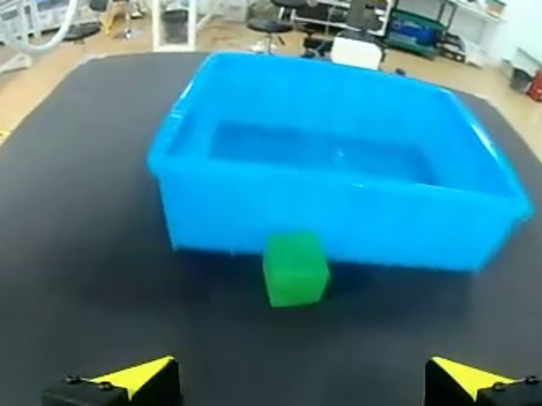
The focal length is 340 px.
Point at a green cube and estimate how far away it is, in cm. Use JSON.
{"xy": [292, 270], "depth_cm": 17.9}
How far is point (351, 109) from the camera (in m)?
0.305
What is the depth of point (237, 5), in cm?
282.1
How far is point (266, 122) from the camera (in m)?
0.310
